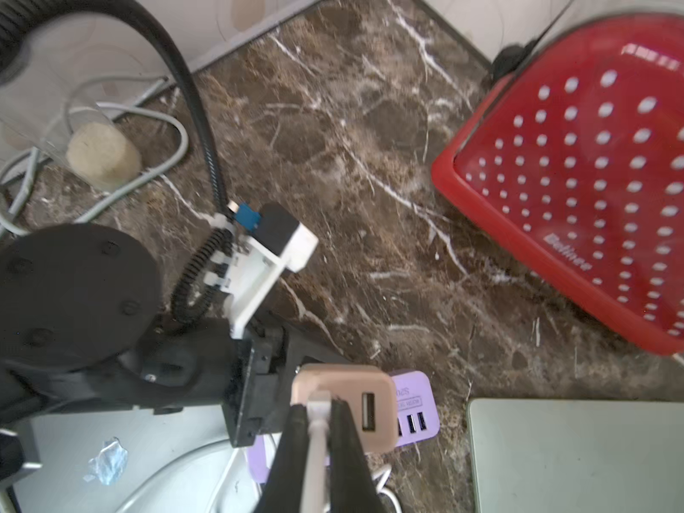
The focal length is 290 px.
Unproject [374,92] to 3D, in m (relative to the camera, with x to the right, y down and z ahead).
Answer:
(0.040, -0.198, 0.375)

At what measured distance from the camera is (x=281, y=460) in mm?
68

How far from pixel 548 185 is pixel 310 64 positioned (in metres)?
0.311

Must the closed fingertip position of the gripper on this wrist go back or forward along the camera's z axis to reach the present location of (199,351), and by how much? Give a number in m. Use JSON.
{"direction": "forward", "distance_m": 0.080}

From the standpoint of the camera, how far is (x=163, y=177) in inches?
12.63

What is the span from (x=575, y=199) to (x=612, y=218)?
0.026 m

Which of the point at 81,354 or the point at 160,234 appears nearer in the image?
the point at 81,354

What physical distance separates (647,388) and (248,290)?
38.7 cm

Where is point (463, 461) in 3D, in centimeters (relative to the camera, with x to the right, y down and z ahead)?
(10.8, 17.3, 27.1)

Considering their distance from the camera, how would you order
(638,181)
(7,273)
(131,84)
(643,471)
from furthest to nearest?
(131,84)
(643,471)
(638,181)
(7,273)

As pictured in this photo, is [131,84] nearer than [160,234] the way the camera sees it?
No

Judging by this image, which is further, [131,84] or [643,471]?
[131,84]

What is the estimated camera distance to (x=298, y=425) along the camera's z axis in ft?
0.263

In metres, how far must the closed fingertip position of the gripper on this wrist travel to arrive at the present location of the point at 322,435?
0.018

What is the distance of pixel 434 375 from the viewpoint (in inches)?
11.36

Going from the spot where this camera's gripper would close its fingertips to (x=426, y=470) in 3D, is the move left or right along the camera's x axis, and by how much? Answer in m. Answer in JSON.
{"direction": "right", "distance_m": 0.081}

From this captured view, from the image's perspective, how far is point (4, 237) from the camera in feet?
0.941

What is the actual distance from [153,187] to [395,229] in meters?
0.283

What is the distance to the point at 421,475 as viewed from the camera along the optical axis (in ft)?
0.869

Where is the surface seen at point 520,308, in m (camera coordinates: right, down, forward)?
(0.182, 0.050, 0.314)

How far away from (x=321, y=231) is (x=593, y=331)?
0.294 meters

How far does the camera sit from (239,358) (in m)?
0.189

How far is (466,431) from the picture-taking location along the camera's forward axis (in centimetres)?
27.8

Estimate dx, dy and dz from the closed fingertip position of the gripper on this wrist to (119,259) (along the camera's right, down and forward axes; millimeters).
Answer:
(-88, -49, 19)

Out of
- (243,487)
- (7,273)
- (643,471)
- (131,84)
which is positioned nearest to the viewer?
(7,273)

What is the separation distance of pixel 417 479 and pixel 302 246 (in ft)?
0.725

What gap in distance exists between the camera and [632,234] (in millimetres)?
228
